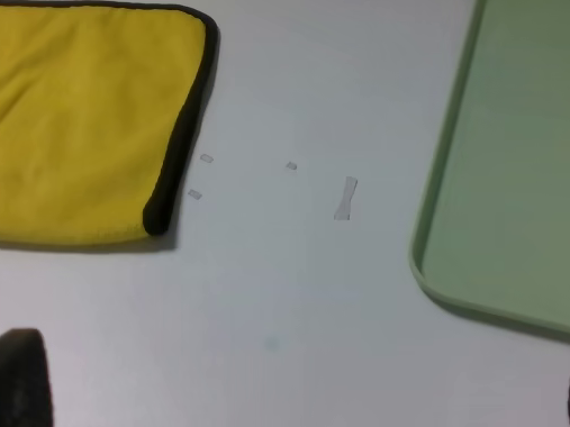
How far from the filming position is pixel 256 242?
0.446 m

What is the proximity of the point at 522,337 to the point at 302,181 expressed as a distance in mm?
174

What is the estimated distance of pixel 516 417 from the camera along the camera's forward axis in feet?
1.209

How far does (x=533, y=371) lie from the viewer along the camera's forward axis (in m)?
0.384

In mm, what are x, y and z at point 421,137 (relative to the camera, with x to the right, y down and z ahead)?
(99, -55, 495)

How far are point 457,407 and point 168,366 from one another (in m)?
0.162

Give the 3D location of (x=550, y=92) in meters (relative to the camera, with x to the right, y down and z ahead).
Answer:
(0.200, -0.091, 0.515)

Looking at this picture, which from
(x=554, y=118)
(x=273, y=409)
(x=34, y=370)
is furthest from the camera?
(x=554, y=118)

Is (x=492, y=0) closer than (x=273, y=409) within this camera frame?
No

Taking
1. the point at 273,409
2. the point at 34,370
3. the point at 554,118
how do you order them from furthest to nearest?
the point at 554,118 > the point at 273,409 > the point at 34,370

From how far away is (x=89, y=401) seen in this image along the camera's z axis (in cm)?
38.5

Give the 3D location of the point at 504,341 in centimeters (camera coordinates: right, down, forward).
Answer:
(12.5, 7.3, 39.5)

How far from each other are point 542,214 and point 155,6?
14.10 inches

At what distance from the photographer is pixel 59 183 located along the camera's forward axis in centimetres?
46.4

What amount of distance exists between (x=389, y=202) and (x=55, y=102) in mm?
258

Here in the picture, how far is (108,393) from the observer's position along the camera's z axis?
0.387 metres

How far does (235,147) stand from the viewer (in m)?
0.498

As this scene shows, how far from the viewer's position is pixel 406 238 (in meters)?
0.442

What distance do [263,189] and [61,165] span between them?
14.0cm

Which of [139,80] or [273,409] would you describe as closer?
[273,409]

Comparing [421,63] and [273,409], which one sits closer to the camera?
[273,409]

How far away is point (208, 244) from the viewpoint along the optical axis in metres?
0.447

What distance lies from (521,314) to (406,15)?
292mm
